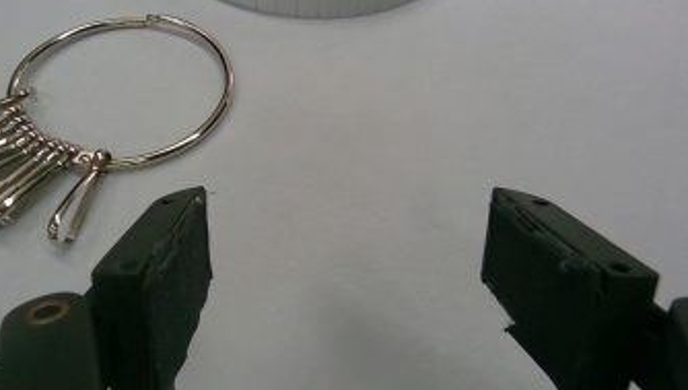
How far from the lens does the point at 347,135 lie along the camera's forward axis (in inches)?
7.10

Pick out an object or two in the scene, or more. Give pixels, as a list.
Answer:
- large key ring [124, 89]

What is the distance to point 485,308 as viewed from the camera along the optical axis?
0.15 meters

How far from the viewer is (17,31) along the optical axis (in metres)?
0.19

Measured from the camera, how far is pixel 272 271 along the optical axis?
148 mm

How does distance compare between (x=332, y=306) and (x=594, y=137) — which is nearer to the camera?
(x=332, y=306)

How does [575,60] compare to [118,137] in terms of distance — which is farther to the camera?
[575,60]

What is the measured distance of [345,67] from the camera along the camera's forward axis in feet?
0.66

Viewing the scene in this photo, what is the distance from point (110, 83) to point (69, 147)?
40mm

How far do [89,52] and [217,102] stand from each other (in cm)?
6.6

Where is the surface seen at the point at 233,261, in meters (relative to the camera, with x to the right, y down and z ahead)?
(-0.037, 0.022, 0.148)

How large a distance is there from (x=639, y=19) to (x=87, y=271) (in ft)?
0.92

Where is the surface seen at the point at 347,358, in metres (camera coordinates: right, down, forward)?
(0.001, 0.049, 0.136)

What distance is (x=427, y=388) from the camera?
13.5cm

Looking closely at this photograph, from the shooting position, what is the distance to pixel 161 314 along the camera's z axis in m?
0.06

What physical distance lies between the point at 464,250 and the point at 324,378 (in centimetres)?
6.5

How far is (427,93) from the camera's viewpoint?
197 millimetres
